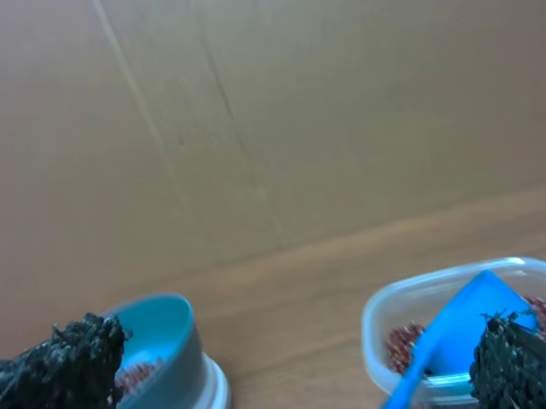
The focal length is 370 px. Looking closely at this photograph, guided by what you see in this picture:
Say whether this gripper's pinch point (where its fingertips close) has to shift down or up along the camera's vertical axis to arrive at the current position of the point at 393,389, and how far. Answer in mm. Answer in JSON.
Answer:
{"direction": "down", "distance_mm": 85}

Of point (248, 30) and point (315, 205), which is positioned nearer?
point (248, 30)

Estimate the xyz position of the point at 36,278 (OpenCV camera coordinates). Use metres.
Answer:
(-0.476, 0.151, 0.784)

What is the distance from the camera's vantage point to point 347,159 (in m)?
0.573

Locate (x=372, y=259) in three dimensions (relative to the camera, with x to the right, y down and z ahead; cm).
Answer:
(14.1, 7.8, 51.2)

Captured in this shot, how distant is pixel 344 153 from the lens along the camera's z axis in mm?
571

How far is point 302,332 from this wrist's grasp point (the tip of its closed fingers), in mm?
354

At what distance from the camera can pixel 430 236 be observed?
1.665ft

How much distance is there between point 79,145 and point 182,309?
416mm

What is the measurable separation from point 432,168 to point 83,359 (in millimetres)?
558

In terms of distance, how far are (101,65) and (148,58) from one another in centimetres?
7.9

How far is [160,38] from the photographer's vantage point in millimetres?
561

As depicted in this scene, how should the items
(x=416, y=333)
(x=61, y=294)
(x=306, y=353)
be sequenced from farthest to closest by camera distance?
(x=61, y=294) → (x=306, y=353) → (x=416, y=333)

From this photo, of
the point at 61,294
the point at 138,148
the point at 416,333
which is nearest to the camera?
the point at 416,333

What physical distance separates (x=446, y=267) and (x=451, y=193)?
17.3cm

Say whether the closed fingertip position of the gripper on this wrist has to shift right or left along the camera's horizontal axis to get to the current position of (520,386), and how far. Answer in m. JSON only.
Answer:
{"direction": "right", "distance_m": 0.046}

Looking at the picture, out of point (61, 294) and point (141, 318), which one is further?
point (61, 294)

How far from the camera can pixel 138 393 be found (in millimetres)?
275

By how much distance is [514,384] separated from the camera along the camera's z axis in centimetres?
7.7

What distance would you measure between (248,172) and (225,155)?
0.151ft

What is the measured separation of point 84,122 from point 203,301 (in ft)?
1.168

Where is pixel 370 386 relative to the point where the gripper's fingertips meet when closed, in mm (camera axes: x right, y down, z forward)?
(79, 129, 228)

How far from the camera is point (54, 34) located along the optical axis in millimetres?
590

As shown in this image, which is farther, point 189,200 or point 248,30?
point 189,200

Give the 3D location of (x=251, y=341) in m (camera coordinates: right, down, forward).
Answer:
(-0.025, 0.165, 0.449)

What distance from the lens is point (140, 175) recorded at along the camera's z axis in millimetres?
653

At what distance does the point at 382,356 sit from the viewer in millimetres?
272
